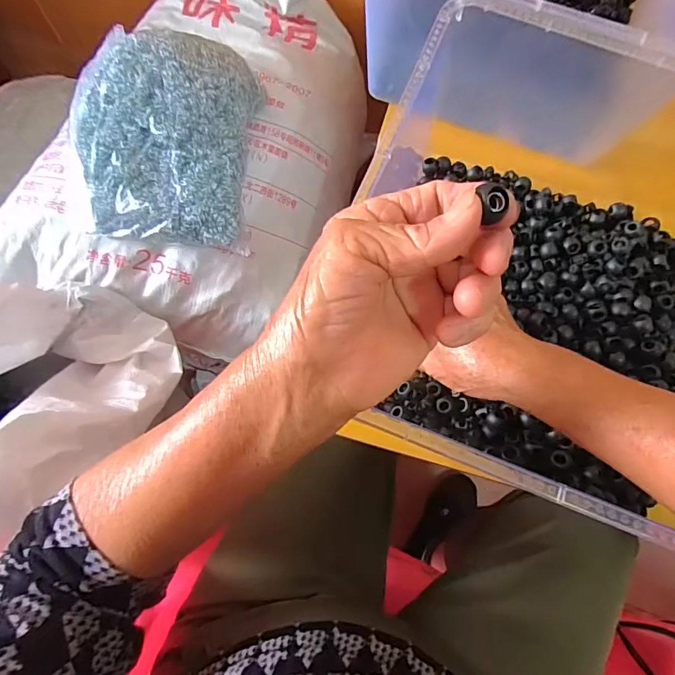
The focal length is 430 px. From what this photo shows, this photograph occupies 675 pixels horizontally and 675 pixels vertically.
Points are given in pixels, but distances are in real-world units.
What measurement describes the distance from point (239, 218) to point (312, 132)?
188mm

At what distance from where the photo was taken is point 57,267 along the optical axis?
472mm

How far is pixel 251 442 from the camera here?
193 millimetres

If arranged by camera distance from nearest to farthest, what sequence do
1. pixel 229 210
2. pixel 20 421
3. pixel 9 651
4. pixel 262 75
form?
pixel 9 651, pixel 20 421, pixel 229 210, pixel 262 75

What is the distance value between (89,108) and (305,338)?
0.417 m

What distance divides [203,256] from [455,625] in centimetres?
44.3

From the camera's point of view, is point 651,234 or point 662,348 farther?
point 651,234

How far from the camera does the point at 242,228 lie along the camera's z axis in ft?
1.465

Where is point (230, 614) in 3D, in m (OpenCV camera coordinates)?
(-0.093, 0.240, 0.377)

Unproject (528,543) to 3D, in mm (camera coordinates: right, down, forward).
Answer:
(183, 198, 417)

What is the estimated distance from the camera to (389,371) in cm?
18.7

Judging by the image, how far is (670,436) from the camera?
201 millimetres

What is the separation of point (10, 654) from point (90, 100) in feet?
1.498

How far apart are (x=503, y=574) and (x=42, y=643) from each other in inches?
14.62

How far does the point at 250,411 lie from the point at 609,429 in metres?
0.177

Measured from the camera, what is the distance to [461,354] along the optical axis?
273mm

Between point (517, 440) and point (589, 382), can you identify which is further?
point (517, 440)

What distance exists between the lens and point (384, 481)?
0.466 m

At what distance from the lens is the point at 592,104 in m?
0.413

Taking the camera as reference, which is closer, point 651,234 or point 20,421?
point 20,421

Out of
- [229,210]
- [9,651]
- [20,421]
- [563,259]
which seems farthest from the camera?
[229,210]

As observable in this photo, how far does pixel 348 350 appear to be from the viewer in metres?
0.176

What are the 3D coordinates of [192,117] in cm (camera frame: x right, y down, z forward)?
(-14.4, -21.9, 43.3)
